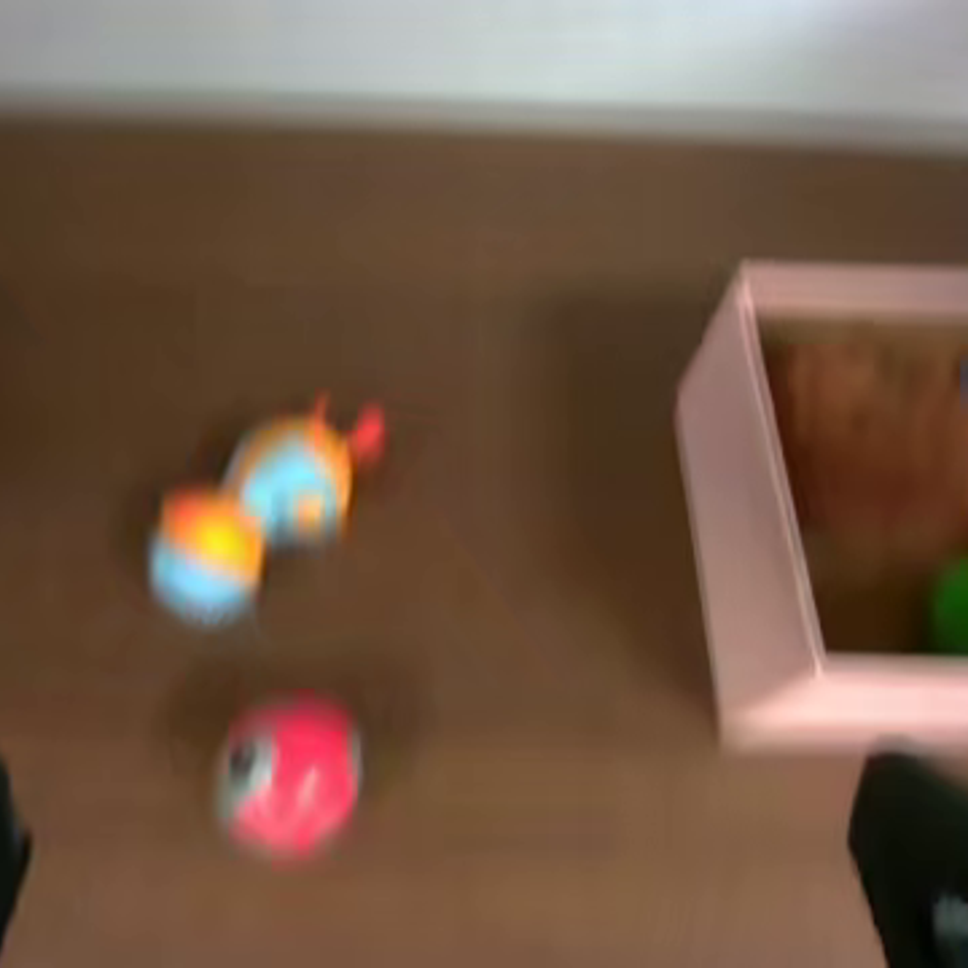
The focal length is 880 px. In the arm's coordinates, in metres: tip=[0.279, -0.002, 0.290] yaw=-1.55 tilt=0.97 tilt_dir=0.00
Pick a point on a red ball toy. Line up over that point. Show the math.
Red ball toy: pixel (291, 754)
Where the gripper would land: (414, 925)
Error right in the image ≈ -0.050 m
Error up in the image ≈ 0.057 m
Image right, in the arm's axes = (cos(yaw), sin(yaw)) = (cos(-1.55), sin(-1.55)) = (0.021, -1.000)
Image up, in the arm's axes = (-sin(yaw), cos(yaw)) = (1.000, 0.021)
Move = error right × image right + error up × image up = -0.050 × (0.021, -1.000) + 0.057 × (1.000, 0.021) = (0.056, 0.051) m
New position = tip + move = (0.279, -0.002) + (0.056, 0.051) = (0.335, 0.049) m
Length of the move = √(0.056² + 0.051²) = 0.076 m
Lined up before moving (within 0.02 m)? 0.076 ≥ 0.02, so no
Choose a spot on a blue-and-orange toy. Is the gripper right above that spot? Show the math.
Blue-and-orange toy: pixel (278, 501)
Where the gripper would land: (414, 925)
Error right in the image ≈ -0.068 m
Error up in the image ≈ 0.175 m
Image right, in the arm's axes = (cos(yaw), sin(yaw)) = (cos(-1.55), sin(-1.55)) = (0.021, -1.000)
Image up, in the arm's axes = (-sin(yaw), cos(yaw)) = (1.000, 0.021)
Move = error right × image right + error up × image up = -0.068 × (0.021, -1.000) + 0.175 × (1.000, 0.021) = (0.174, 0.072) m
New position = tip + move = (0.279, -0.002) + (0.174, 0.072) = (0.453, 0.070) m
Length of the move = √(0.174² + 0.072²) = 0.188 m
Lined up (within 0.02 m)? 0.188 ≥ 0.02, so no
